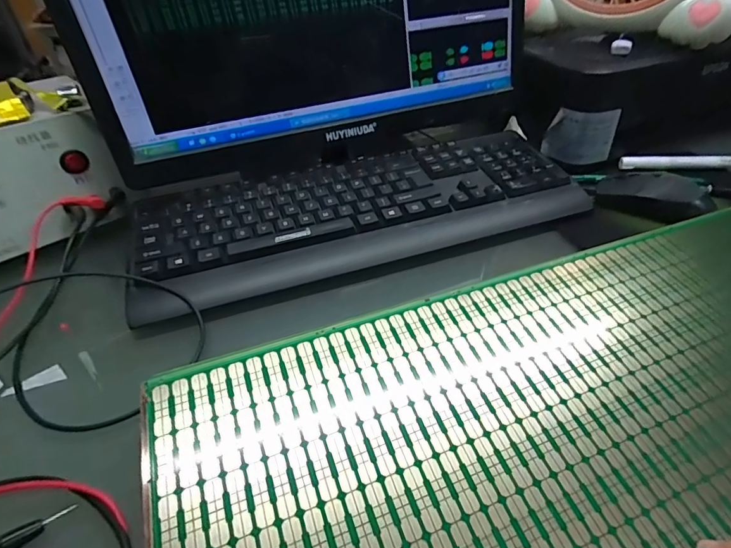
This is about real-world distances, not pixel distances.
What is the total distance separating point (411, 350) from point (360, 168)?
8.64 inches

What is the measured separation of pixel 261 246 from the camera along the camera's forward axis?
388mm

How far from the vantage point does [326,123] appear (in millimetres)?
460

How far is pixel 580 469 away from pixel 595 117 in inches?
14.71

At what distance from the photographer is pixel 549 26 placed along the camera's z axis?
53.2 centimetres

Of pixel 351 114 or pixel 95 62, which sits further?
pixel 351 114

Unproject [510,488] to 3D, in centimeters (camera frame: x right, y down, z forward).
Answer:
(9.3, 13.7, 27.6)

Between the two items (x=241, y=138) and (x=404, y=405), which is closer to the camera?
(x=404, y=405)

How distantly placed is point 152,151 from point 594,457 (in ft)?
1.449

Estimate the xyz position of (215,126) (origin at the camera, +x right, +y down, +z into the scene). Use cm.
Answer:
(-14.2, -14.1, 43.2)

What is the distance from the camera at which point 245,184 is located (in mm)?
464

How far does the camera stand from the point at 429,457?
293 millimetres

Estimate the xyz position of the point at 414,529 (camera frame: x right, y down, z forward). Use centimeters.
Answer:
(3.0, 15.4, 26.4)

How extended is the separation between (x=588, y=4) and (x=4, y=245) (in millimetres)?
660

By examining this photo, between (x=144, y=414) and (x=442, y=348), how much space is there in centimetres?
20.9

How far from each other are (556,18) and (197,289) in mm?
514

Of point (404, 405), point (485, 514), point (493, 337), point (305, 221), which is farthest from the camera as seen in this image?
point (305, 221)

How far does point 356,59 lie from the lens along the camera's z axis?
906mm

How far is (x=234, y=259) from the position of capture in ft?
1.244

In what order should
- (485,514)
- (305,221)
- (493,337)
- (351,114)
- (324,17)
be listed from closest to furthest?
(485,514), (493,337), (305,221), (351,114), (324,17)

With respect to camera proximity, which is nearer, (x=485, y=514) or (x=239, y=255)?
(x=485, y=514)

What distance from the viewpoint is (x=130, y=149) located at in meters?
0.416

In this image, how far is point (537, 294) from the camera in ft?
1.277
